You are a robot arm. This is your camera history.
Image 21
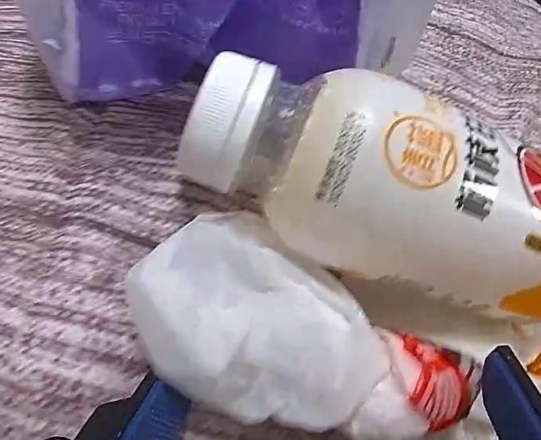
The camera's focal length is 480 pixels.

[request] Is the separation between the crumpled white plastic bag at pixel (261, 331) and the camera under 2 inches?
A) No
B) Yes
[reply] A)
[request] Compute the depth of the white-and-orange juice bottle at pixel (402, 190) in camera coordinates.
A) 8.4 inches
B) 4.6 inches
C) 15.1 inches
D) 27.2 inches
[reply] B)
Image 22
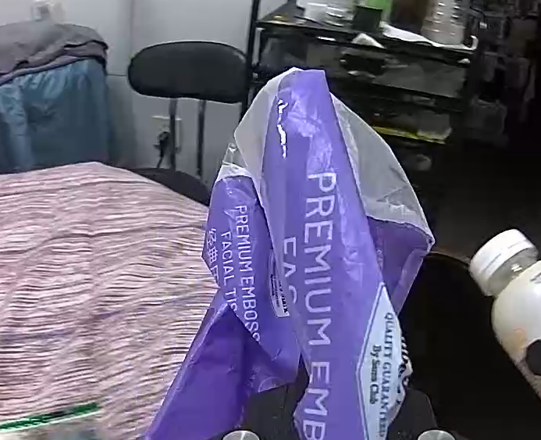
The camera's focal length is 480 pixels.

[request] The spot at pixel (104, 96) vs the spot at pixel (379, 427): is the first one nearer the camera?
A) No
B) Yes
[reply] A)
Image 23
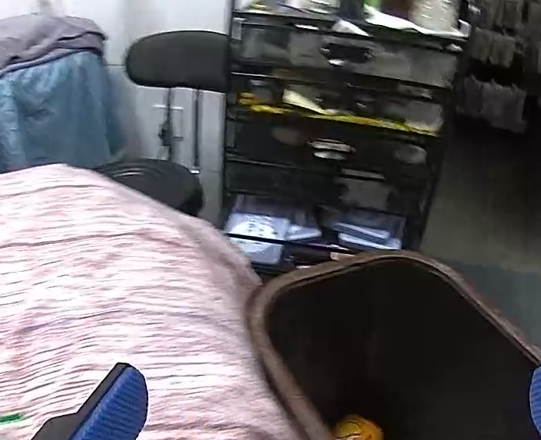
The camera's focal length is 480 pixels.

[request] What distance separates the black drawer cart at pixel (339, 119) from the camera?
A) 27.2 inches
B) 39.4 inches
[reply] A)
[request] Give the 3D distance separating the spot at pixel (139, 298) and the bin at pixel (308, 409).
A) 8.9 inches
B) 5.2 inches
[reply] B)
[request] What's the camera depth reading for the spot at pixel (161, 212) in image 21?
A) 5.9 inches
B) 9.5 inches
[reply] A)
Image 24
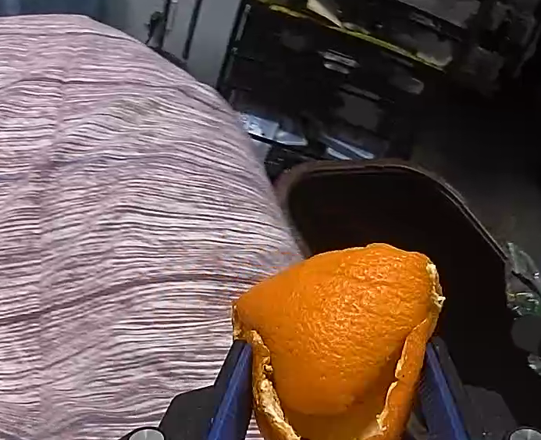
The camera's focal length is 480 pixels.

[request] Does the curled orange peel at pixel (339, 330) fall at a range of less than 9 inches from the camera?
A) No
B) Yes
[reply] B)
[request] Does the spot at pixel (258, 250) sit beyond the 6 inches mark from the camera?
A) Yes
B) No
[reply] A)
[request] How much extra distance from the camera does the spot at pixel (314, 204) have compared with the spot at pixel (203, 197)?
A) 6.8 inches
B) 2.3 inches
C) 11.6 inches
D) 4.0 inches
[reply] A)
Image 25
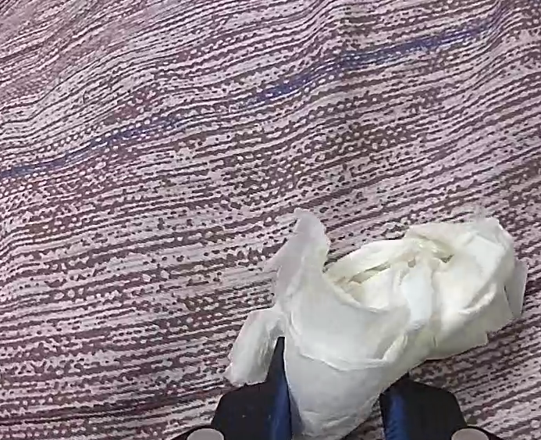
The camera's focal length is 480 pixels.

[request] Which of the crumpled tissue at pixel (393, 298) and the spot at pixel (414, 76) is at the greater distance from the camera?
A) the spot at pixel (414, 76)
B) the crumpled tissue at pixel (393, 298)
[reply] A)
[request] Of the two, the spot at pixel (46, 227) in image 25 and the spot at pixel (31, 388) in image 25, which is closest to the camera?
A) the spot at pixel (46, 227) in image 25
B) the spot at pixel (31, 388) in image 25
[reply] B)
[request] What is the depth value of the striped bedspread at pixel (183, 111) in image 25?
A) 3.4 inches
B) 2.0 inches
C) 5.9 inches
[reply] C)
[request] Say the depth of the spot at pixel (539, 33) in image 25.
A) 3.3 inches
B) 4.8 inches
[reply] B)
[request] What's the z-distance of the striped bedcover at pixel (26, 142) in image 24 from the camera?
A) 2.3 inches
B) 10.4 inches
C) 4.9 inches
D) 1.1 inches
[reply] B)
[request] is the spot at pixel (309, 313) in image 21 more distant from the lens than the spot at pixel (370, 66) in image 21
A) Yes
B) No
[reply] B)
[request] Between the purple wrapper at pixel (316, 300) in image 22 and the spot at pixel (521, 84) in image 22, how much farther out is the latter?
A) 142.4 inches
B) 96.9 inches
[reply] B)
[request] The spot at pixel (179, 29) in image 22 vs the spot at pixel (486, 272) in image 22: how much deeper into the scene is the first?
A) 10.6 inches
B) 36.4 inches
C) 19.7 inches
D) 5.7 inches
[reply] B)
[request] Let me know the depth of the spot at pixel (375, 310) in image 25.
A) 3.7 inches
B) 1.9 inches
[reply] A)
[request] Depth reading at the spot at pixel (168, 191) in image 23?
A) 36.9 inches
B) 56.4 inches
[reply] A)
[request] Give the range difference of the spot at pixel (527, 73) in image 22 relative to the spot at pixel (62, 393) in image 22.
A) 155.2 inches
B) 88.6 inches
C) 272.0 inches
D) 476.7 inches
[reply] B)
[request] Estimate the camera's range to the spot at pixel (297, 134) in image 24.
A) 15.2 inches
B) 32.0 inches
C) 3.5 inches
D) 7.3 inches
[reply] B)
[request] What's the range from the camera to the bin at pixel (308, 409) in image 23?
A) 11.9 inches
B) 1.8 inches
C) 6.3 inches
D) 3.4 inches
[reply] A)
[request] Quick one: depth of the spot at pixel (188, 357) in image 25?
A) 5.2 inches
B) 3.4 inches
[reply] A)
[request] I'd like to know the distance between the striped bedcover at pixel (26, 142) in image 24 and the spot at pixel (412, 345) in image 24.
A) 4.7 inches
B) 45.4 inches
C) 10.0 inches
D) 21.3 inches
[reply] C)
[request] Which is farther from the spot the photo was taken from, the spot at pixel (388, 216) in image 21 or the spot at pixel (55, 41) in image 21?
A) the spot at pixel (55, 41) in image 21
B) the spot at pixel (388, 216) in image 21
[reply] A)
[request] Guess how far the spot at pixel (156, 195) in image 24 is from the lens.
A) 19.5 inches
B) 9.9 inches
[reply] B)
